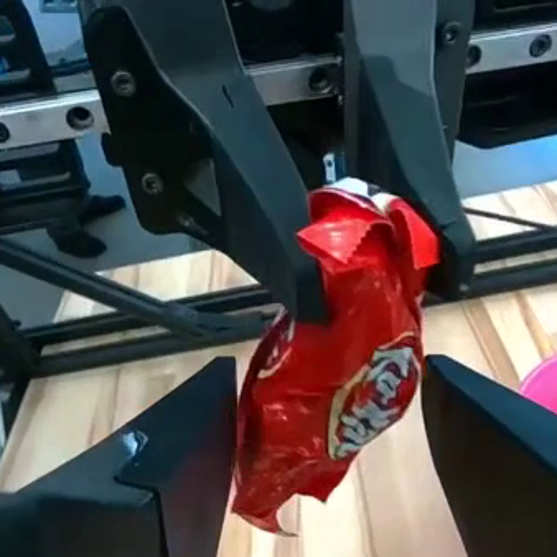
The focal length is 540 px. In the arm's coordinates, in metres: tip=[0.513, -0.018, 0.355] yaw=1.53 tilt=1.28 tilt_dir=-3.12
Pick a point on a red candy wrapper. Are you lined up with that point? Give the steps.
Red candy wrapper: pixel (335, 379)
Where the gripper would land, going straight down: (343, 386)
Offset right in the image ≈ 0.001 m
Offset up in the image ≈ -0.017 m
Image right, in the arm's axes = (cos(yaw), sin(yaw)) = (cos(1.53), sin(1.53)) = (0.041, 0.999)
Image up, in the arm's axes = (-sin(yaw), cos(yaw)) = (-0.999, 0.041)
Move = offset right · image right + offset up · image up = 0.001 · (0.041, 0.999) + (-0.017) · (-0.999, 0.041) = (0.017, 0.000) m
Target = tip + move = (0.513, -0.018) + (0.017, 0.000) = (0.530, -0.018) m
Length of the move = √(0.017² + 0.000²) = 0.017 m
Lined up (within 0.02 m)? 0.017 < 0.02, so yes
